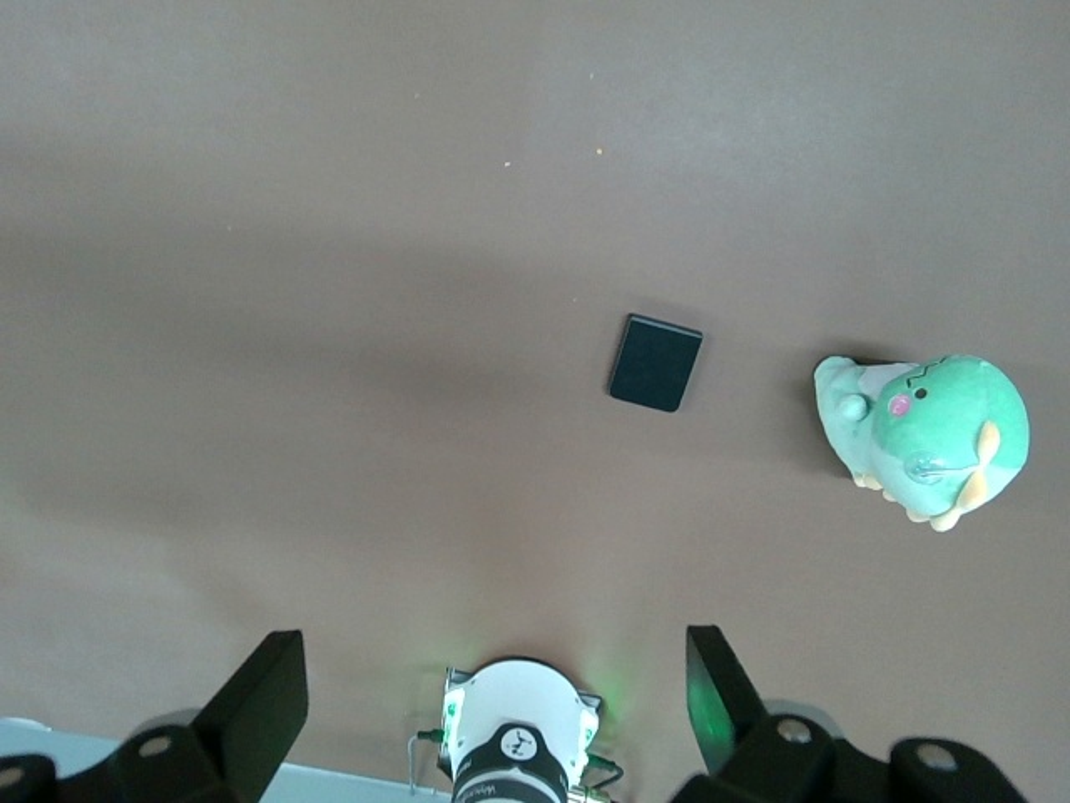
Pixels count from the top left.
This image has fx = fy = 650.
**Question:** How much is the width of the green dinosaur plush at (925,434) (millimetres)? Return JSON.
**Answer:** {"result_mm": 163}

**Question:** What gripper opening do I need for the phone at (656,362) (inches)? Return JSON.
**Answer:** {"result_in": 3}

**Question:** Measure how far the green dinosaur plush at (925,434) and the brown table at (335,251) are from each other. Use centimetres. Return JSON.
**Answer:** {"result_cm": 53}

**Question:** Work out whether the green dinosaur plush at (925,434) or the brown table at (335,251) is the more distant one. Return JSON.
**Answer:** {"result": "brown table"}

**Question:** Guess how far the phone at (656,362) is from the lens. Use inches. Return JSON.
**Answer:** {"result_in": 25}

